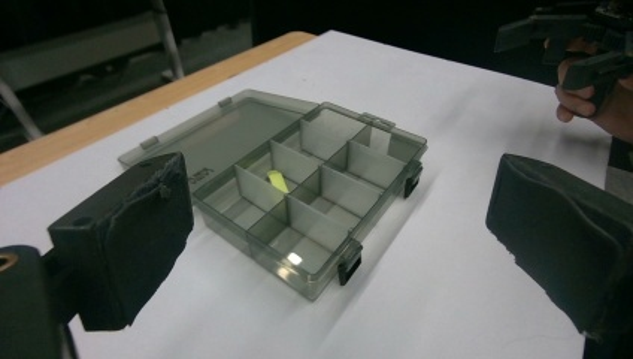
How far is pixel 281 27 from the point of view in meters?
1.40

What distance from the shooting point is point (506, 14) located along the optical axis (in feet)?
2.50

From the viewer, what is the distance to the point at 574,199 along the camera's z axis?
0.214 feet

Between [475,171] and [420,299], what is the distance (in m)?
0.18

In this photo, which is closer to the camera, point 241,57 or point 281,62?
point 281,62

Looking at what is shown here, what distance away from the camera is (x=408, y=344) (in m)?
0.22

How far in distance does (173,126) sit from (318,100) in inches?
7.91

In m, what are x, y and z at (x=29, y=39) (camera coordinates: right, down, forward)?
(-1.422, -0.692, 1.593)

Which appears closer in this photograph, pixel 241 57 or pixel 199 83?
pixel 199 83

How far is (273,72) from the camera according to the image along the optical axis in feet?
1.77

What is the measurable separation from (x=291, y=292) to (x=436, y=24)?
896mm

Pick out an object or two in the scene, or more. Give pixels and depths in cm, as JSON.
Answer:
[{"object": "compartment box", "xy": [224, 147], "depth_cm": 37.9}]

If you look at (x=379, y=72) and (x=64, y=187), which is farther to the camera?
(x=379, y=72)

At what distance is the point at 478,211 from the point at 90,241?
12.79 inches

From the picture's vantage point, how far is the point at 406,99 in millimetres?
477

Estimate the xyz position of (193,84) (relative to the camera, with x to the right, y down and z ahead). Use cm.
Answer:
(-20.7, -16.0, 54.3)

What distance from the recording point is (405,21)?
96.2 cm

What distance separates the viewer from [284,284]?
25.6 cm
